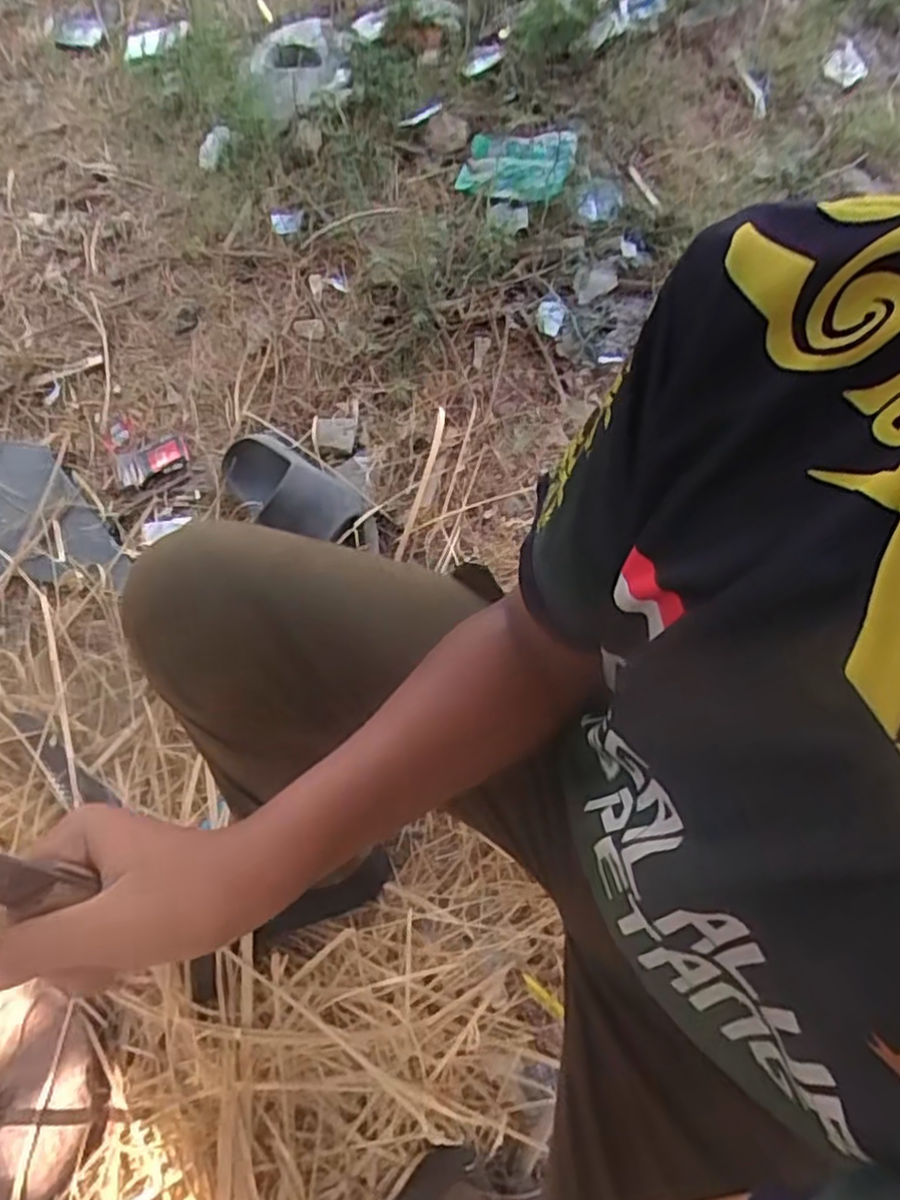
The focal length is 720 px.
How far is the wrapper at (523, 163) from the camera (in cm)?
108.3
